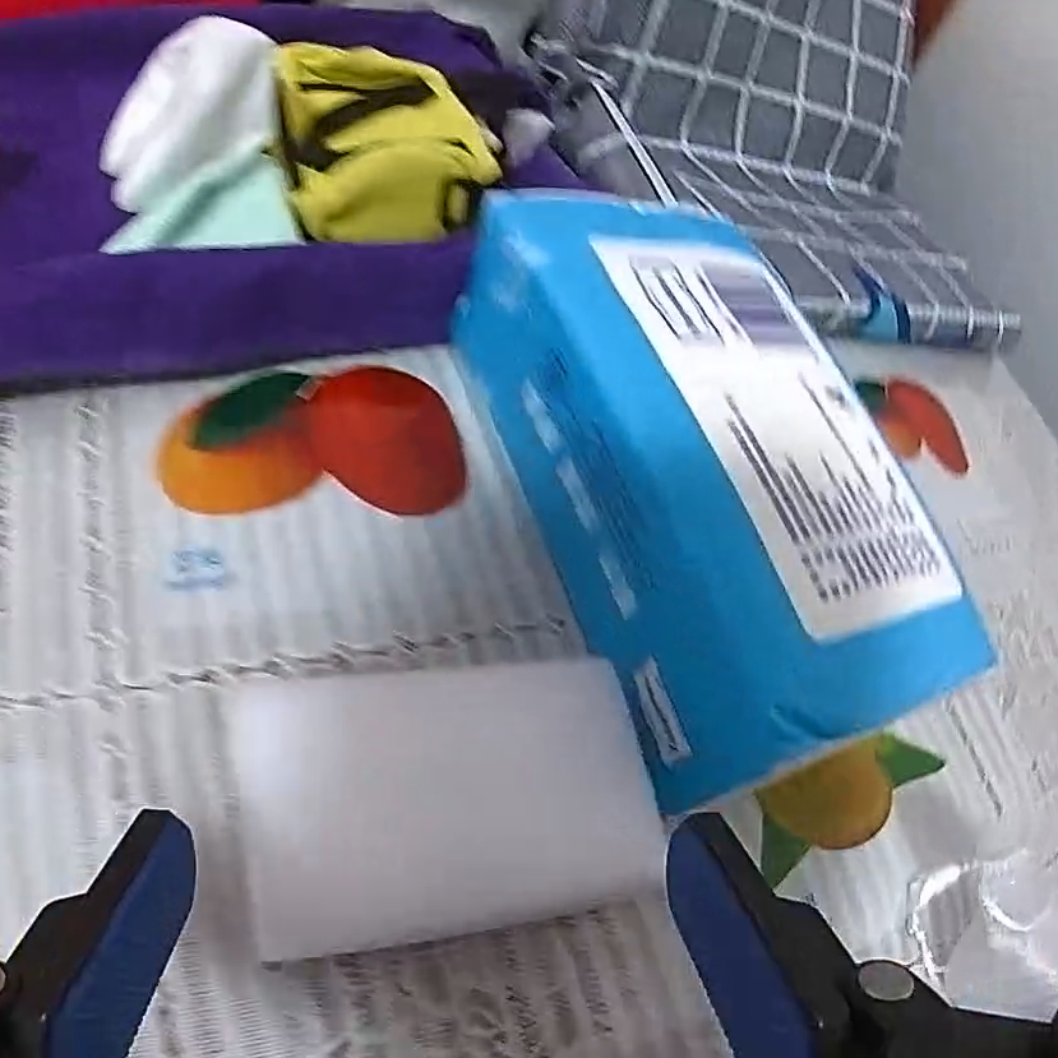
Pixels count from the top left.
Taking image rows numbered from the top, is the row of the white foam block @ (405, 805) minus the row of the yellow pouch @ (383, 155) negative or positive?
positive
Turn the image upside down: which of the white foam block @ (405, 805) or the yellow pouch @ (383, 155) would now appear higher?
the white foam block
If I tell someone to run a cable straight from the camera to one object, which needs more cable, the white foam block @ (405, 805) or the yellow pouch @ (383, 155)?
the yellow pouch
